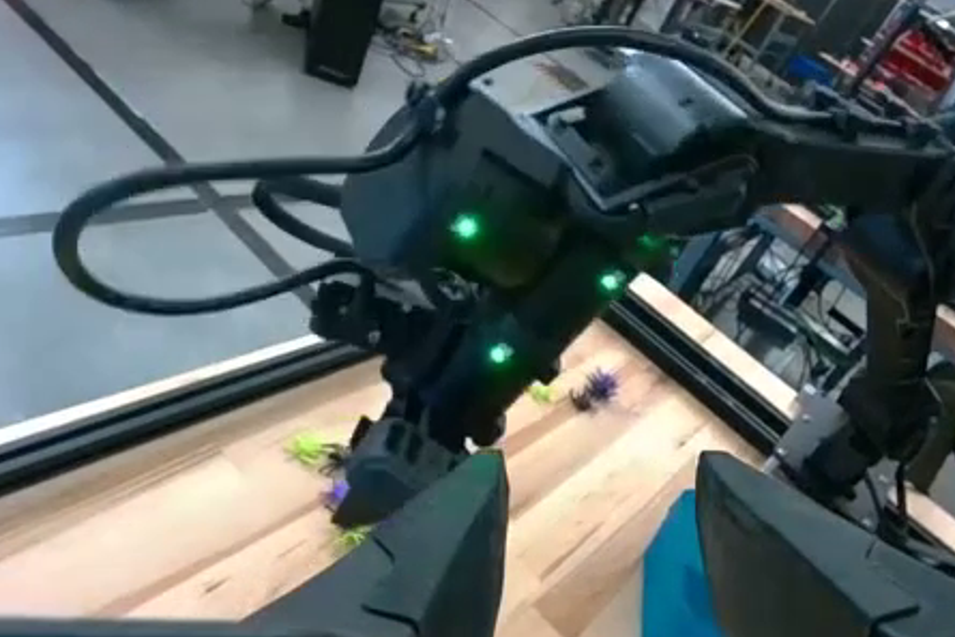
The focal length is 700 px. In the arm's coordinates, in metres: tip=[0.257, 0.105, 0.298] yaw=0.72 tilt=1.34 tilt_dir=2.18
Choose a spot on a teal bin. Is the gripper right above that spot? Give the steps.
Teal bin: at (681, 635)
Going straight down, the gripper lands: below the picture
Gap right in the picture ≈ 0.214 m
Gap up in the picture ≈ 0.200 m
Picture right, in the arm's axes = (cos(yaw), sin(yaw)) = (cos(0.72), sin(0.72)) = (0.752, 0.659)
Picture up, in the arm's axes = (-sin(yaw), cos(yaw)) = (-0.659, 0.752)
Move = gap right × picture right + gap up × picture up = 0.214 × (0.752, 0.659) + 0.200 × (-0.659, 0.752) = (0.029, 0.291) m
New position = tip + move = (0.257, 0.105) + (0.029, 0.291) = (0.286, 0.396) m
Distance to move = √(0.029² + 0.291²) = 0.292 m
Lined up (within 0.02 m)? 0.292 ≥ 0.02, so no
